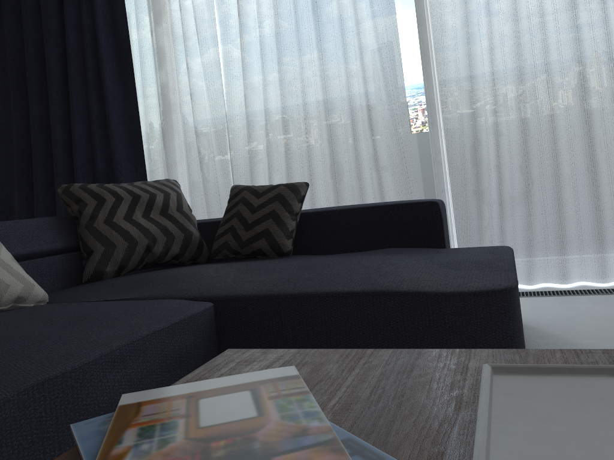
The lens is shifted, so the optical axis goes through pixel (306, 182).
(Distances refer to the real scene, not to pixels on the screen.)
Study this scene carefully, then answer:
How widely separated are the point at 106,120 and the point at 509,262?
2829 mm

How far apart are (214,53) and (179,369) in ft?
7.66

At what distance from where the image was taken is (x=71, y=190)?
7.67ft

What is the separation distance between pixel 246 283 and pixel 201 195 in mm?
1771

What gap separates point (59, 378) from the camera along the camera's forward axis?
1.01m

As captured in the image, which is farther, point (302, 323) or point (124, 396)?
point (302, 323)

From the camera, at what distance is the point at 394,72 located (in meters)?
2.91

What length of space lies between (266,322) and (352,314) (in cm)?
26

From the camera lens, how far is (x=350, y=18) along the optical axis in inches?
119

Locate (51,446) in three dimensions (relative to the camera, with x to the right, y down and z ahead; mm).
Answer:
(-472, 487, 977)

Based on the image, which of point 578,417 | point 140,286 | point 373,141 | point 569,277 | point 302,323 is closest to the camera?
point 578,417

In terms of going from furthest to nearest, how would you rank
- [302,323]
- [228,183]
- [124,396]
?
[228,183], [302,323], [124,396]

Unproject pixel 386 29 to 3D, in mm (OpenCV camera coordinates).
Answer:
(440, -853, 2935)

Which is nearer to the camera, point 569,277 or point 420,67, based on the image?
point 569,277

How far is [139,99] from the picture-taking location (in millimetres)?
3521

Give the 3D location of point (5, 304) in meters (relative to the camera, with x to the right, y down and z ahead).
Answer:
(-0.91, 0.37, 1.60)

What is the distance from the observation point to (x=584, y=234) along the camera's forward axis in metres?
2.58

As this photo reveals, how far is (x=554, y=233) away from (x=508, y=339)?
4.74 feet

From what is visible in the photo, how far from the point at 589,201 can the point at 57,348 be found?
2.36 metres

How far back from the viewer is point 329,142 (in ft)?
9.87

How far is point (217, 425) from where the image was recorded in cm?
53

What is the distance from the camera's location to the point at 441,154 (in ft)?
9.51

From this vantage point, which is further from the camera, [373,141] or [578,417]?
[373,141]
